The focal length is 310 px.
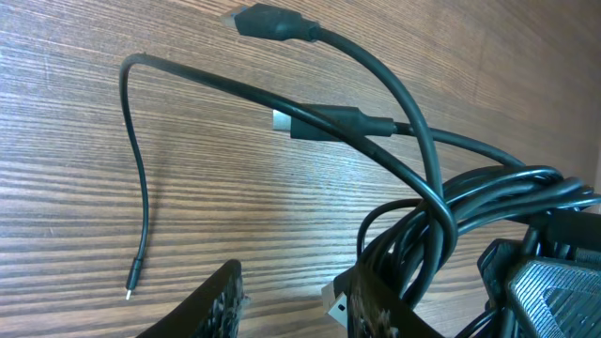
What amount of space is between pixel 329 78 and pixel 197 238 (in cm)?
18.2

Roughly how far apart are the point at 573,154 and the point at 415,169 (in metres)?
0.452

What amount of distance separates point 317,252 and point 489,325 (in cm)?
17.6

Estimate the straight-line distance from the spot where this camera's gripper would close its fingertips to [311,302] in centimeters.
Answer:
22.4

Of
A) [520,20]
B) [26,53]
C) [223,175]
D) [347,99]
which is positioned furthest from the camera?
[520,20]

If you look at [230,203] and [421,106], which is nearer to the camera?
[230,203]

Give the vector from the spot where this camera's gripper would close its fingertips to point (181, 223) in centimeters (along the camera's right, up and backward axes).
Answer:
(-8.9, -0.7, -13.4)

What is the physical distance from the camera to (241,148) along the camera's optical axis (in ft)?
0.815

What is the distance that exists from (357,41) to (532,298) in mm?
254

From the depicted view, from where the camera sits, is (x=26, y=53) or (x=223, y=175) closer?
(x=26, y=53)

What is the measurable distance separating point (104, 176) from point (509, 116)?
20.38 inches

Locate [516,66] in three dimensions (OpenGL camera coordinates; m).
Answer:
(0.322, 0.155, -0.451)

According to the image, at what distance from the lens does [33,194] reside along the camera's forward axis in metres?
0.184

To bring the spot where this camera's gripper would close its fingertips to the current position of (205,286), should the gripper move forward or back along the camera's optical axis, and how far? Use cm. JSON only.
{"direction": "back", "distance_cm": 2.2}

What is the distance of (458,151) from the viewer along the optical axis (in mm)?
397

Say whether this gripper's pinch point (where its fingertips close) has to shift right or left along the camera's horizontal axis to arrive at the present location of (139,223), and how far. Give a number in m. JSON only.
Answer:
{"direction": "left", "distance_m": 0.114}

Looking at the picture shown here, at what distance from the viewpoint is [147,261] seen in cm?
22.0

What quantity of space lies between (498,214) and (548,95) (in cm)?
54.9

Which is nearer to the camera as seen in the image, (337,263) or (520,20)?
(337,263)

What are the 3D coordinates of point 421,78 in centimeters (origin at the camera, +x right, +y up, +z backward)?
(13.8, 10.5, -34.9)

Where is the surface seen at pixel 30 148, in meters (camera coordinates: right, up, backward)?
(-0.163, 0.013, -0.182)

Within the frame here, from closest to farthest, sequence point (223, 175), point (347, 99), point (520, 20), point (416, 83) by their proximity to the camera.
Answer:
point (223, 175)
point (347, 99)
point (416, 83)
point (520, 20)

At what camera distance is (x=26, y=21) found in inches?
6.93

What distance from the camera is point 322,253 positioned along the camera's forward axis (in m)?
0.299

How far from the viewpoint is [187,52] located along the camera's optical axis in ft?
0.726

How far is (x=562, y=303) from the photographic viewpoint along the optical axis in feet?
0.395

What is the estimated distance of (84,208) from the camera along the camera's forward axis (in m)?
0.198
